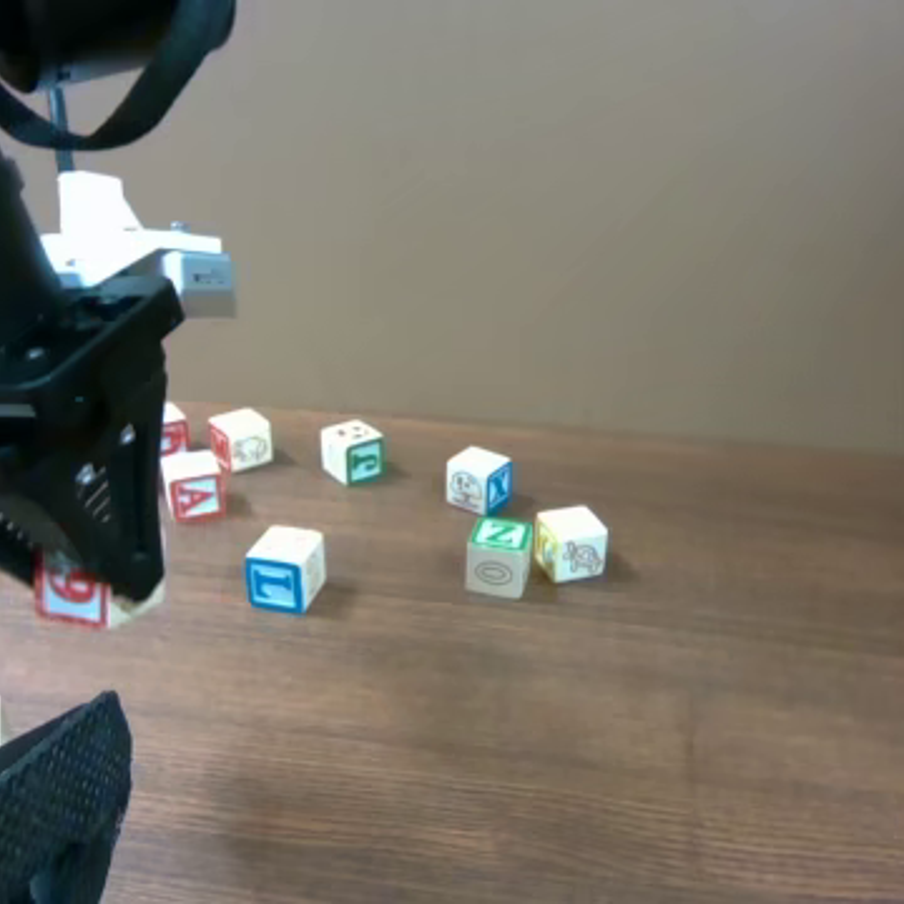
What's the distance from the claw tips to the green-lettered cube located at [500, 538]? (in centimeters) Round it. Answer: 34
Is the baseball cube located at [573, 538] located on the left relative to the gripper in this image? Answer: No
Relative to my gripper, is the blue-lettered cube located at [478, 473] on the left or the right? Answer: left
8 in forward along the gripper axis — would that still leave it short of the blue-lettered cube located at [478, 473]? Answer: Yes
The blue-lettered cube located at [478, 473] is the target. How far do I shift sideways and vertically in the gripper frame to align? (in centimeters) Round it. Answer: left 3 / down 15
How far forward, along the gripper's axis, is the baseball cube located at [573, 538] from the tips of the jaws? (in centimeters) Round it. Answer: 31
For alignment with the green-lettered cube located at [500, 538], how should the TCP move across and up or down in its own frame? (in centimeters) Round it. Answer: left 1 / down 15
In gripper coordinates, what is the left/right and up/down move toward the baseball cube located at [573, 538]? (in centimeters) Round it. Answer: right 2 / down 16
